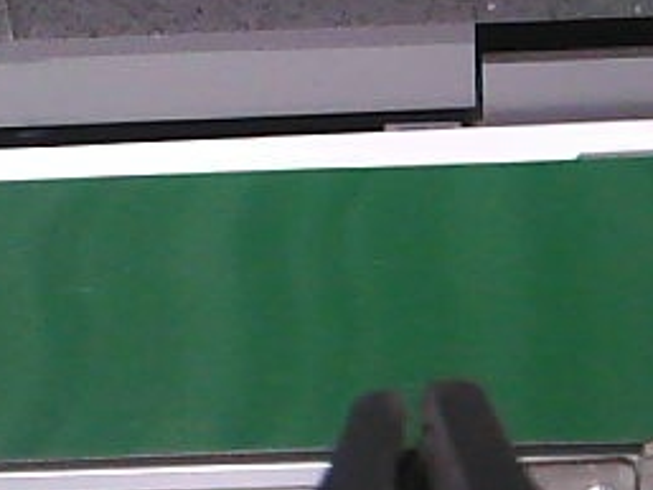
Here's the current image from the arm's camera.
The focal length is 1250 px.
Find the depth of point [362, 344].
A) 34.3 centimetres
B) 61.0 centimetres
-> A
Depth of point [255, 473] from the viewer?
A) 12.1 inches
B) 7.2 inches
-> A
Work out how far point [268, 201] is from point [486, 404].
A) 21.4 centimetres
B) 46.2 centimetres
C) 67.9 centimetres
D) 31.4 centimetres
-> D
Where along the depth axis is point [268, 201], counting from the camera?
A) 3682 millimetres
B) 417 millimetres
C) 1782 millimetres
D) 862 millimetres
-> B
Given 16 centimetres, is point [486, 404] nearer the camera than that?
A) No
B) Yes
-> B
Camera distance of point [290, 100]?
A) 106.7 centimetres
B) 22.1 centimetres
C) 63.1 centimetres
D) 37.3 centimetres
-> C
